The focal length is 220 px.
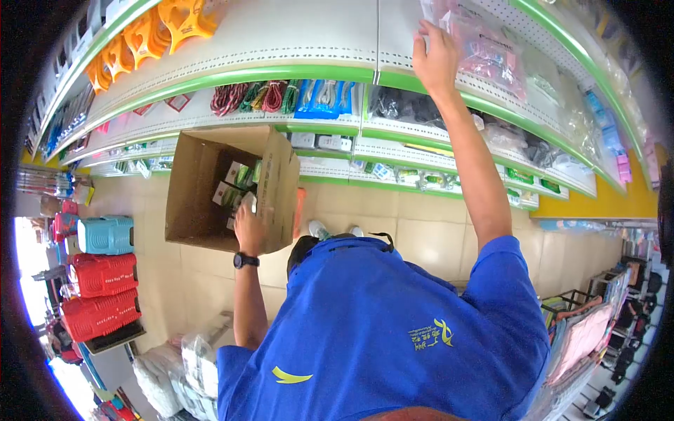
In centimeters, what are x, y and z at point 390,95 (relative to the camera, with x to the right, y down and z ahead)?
(14.3, -38.2, 60.2)

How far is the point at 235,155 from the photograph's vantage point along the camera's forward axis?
0.931 metres

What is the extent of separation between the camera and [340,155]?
1026 mm

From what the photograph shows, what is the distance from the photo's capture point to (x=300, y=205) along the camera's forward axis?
1617 millimetres

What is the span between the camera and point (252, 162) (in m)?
0.965

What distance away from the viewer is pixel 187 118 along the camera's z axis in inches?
26.37

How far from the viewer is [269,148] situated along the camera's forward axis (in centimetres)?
62.8

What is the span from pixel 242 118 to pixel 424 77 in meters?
0.643

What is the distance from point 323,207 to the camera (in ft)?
5.532

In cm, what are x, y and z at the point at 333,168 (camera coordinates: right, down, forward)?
(-8.1, -32.6, 145.9)

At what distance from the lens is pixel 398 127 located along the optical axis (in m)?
0.687

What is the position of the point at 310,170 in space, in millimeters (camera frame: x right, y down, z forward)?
(-243, -311, 1460)

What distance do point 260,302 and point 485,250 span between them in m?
0.463

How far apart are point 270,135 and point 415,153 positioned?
0.738m

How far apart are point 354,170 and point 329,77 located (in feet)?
3.294

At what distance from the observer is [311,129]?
0.681m

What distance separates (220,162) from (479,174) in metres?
1.041
